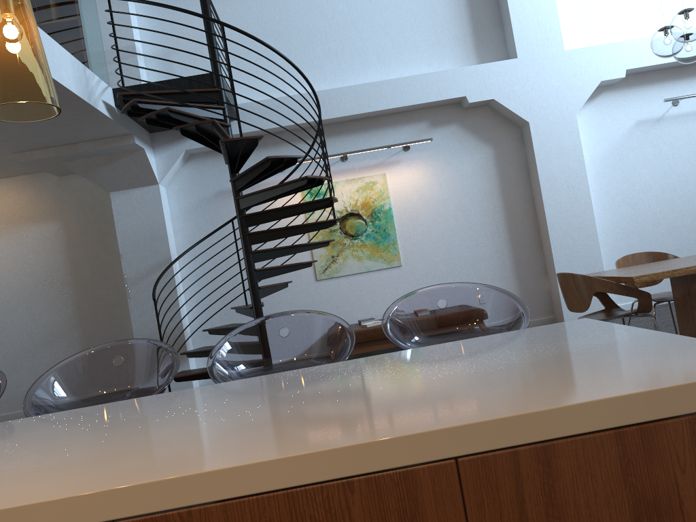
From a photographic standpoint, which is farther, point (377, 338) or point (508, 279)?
point (508, 279)

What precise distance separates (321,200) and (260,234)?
0.75 m

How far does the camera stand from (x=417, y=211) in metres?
7.69

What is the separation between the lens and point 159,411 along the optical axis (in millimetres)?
1556

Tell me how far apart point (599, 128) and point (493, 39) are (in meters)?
1.77

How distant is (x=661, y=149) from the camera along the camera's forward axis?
7804 mm

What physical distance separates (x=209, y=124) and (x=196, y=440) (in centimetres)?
442

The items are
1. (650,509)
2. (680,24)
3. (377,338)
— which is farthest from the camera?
(377,338)

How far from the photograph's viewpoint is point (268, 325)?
235cm

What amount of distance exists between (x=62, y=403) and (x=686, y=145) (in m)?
8.07

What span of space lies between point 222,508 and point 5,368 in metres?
7.76

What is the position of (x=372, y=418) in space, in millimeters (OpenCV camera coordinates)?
(45, 291, 1114)

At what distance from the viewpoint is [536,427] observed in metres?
0.98

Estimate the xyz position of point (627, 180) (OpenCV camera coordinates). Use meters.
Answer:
(3.60, -1.04, 7.78)

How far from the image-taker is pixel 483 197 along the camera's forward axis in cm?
772

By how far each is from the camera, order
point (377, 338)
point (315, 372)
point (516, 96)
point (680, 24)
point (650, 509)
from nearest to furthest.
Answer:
1. point (650, 509)
2. point (315, 372)
3. point (680, 24)
4. point (377, 338)
5. point (516, 96)

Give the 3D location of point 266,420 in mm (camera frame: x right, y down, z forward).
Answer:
(-169, 330, 1246)

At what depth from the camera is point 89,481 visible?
1.02 metres

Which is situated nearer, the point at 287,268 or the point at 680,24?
the point at 680,24

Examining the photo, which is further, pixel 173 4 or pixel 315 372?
pixel 173 4

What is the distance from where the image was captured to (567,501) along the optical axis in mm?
981

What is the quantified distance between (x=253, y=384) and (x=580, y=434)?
99cm

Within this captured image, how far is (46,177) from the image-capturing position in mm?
7565
